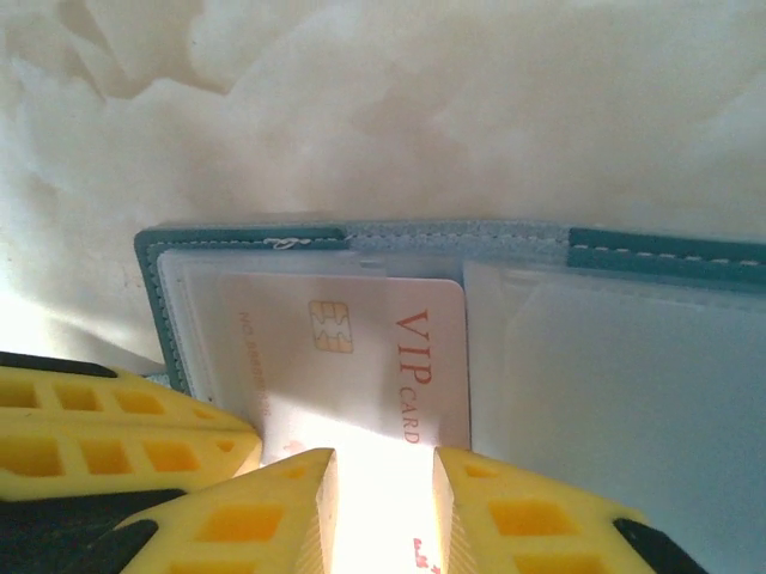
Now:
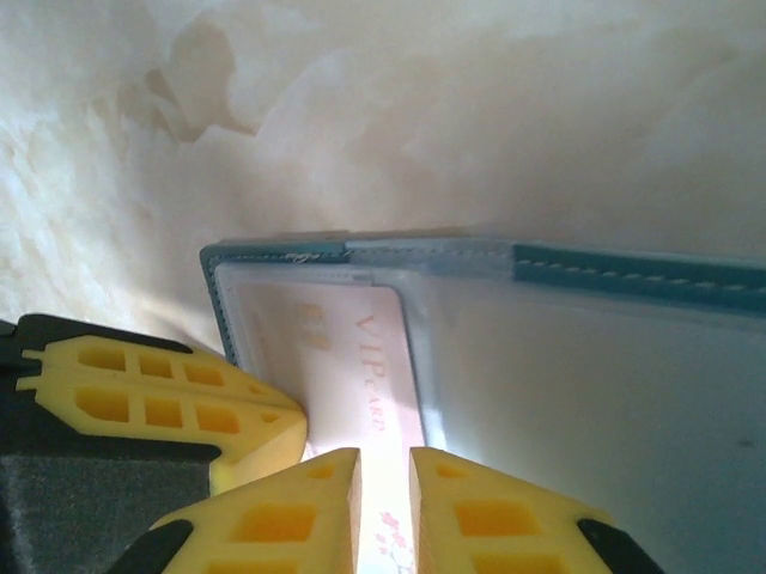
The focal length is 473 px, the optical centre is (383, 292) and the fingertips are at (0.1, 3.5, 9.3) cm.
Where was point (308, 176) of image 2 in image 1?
[297, 147]
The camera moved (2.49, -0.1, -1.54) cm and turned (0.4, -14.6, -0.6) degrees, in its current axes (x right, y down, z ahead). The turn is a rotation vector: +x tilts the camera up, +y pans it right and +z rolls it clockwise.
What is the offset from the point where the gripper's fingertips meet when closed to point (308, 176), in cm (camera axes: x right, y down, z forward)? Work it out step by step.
Same point in image 1: (297, 147)
Lens distortion: small
Corrected for the turn = (297, 147) rotated by (-0.4, 14.6, 0.6) degrees = (420, 152)
Disparity in x = 420 - 308 = 112 px
Pixels from centre = 420 - 383 = 37 px
Depth = (focal length · move right - pixels from centre · move ahead) / disparity = (473 · 2.49 - 37 · (-1.54)) / 112 = (1177.77 - (-56.98)) / 112 = 1234.75 / 112 = 11.0 cm
Right of the camera = (x - centre x) · depth / focal length = (308 - 383) · 11.0 / 473 = -1.7 cm
Down from the camera = (y - centre y) · depth / focal length = (176 - 292) · 11.0 / 473 = -2.7 cm
Offset = (right, down, depth) - fingertips = (-1.7, -2.7, 11.0) - (0.1, 3.5, 9.3) = (-1.8, -6.2, 1.7) cm
If I closed now, would that point be between the fingertips? no
